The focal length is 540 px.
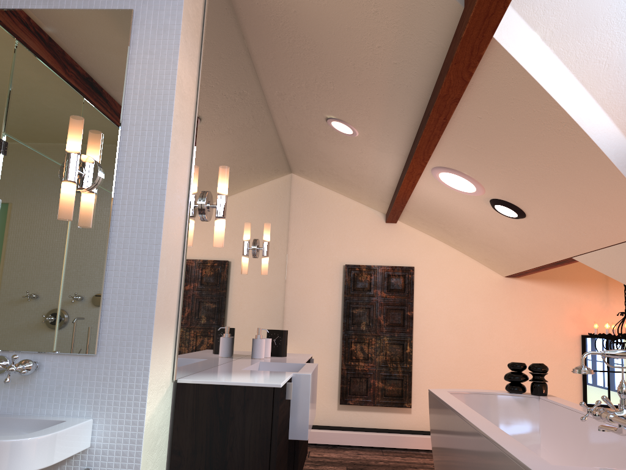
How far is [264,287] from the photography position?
3.82 m

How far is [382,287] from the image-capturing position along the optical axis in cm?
504

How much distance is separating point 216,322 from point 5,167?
106 centimetres

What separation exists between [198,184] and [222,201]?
0.45 ft

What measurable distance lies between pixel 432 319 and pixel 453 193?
1.73 metres

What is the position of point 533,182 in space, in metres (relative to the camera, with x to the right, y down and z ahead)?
(1.16, -0.39, 2.84)

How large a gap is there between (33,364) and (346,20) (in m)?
1.74

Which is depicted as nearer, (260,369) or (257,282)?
(260,369)

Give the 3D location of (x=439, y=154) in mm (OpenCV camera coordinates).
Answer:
(730, -587, 3118)

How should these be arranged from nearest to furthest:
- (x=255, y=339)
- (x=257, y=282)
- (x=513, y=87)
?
(x=513, y=87) → (x=255, y=339) → (x=257, y=282)

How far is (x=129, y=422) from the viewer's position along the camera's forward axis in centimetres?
165

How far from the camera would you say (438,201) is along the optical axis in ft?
13.1

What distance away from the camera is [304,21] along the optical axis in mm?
2407

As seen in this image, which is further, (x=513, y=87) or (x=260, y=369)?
(x=260, y=369)

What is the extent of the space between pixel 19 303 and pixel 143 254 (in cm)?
41

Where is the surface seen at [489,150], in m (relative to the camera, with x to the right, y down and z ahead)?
(0.90, -0.54, 2.75)

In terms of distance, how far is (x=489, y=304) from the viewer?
5023 millimetres

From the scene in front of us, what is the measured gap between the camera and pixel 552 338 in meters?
4.95

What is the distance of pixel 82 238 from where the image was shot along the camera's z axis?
1711 millimetres

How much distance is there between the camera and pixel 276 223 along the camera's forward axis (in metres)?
4.33

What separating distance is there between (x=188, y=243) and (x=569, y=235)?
236 centimetres

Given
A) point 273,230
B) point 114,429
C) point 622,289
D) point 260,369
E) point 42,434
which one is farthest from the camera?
point 622,289

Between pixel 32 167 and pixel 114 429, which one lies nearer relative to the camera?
pixel 114 429
